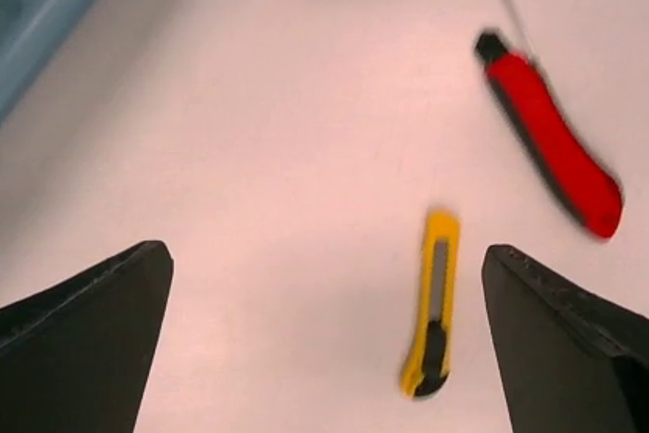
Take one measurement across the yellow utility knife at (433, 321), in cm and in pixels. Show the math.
Actual size: about 12.7 cm
Endpoints: (422, 397), (450, 212)
Size in the image = sqrt((450 - 422)^2 + (397 - 212)^2) = 187 px
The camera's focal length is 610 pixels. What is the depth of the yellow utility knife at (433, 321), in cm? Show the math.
Distance = focal length * actual size / size in the image = 610 * 12.7 / 187 = 41.4 cm
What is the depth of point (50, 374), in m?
0.093
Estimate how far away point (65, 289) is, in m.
0.109
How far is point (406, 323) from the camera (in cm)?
40.3
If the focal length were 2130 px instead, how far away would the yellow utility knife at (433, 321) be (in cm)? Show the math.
Distance = focal length * actual size / size in the image = 2130 * 12.7 / 187 = 144.7 cm
